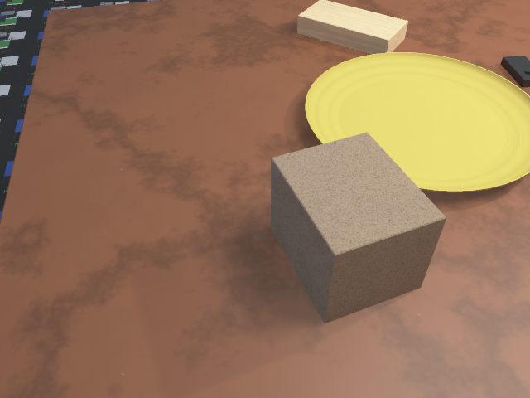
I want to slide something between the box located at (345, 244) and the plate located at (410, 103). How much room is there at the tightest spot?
25 mm
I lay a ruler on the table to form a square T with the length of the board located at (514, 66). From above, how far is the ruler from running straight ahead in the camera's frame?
84 deg
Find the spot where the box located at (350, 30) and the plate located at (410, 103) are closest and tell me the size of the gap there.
19 mm
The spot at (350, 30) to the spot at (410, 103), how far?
162 mm
